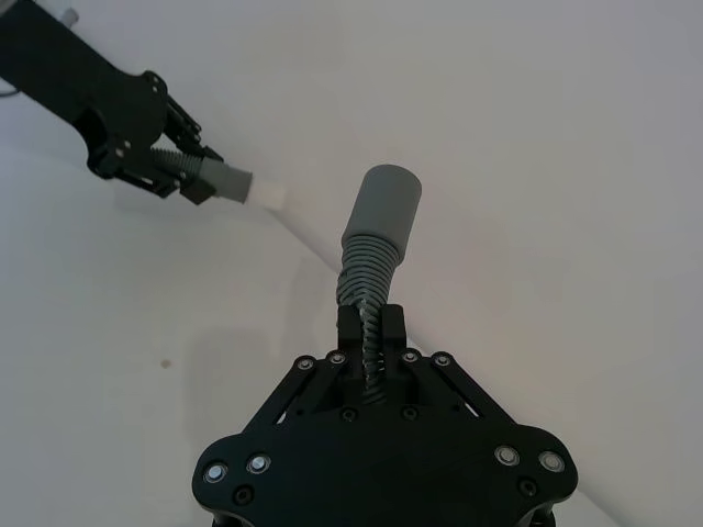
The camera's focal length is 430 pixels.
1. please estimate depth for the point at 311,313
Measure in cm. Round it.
About 33 cm.
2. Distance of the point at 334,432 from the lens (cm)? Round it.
About 11 cm.
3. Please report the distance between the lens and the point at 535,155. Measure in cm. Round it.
About 24 cm.
